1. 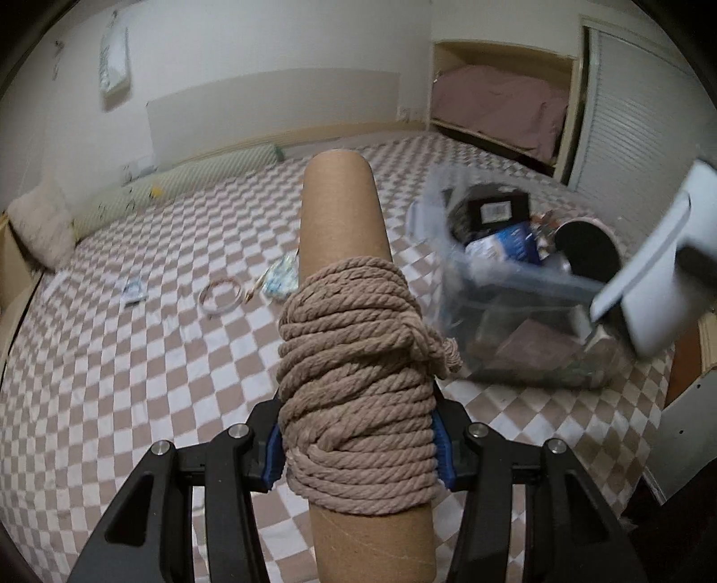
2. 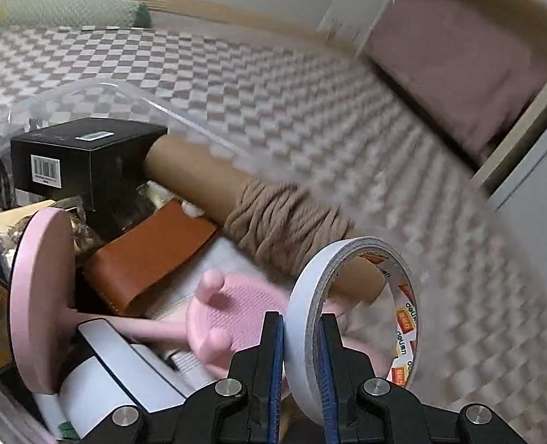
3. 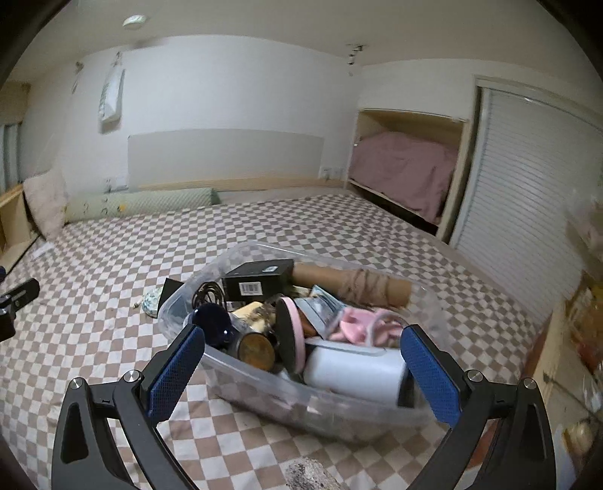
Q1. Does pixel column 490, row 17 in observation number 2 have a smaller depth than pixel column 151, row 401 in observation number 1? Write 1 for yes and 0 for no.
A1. 0

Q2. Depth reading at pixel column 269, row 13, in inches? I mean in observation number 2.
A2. 41.3

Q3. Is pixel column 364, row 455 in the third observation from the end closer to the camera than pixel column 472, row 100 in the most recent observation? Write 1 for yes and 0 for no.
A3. 1

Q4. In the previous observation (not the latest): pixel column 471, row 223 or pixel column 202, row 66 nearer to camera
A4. pixel column 471, row 223

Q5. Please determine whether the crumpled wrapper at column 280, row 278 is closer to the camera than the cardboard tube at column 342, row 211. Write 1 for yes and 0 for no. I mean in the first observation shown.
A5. 0

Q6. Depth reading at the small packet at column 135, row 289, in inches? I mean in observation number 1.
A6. 16.8

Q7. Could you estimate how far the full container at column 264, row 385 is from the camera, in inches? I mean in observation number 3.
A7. 7.6

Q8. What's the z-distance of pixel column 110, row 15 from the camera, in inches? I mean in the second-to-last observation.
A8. 30.6

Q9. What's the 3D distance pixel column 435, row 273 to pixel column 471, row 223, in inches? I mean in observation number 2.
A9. 9.4

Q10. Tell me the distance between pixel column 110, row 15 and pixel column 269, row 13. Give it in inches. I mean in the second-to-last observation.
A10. 22.2

